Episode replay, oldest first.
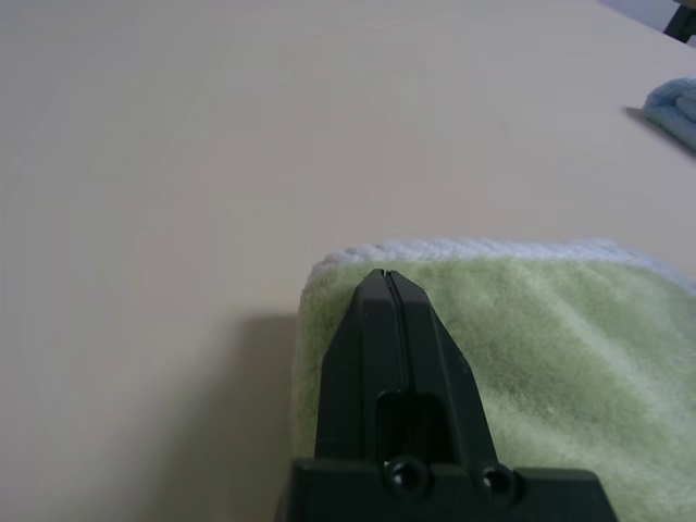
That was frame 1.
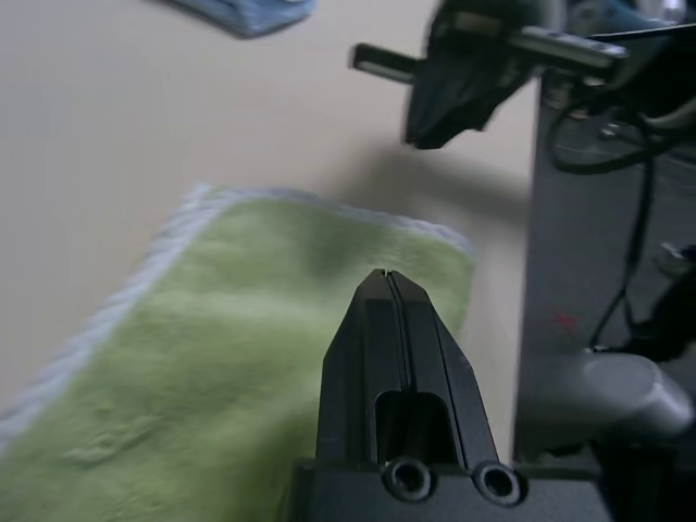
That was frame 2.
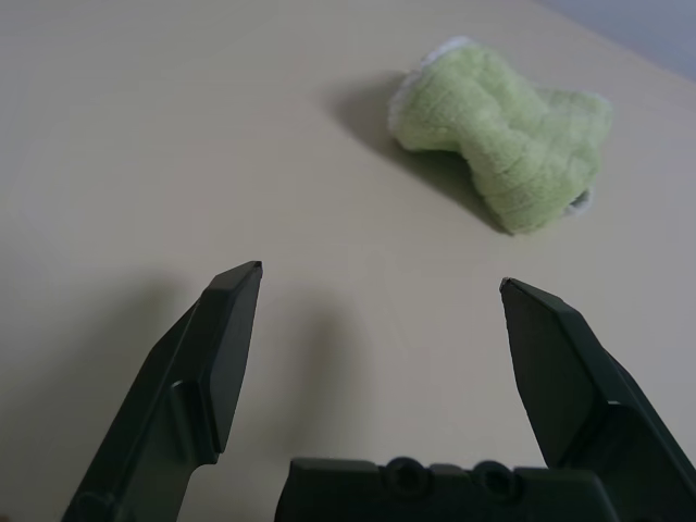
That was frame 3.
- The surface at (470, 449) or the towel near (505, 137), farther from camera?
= towel near (505, 137)
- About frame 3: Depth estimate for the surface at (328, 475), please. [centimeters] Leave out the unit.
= 6.1
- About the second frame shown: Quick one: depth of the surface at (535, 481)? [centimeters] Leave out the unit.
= 6.1
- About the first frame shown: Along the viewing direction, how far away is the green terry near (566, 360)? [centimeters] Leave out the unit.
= 12.4
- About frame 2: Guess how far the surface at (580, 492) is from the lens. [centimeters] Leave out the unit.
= 6.1
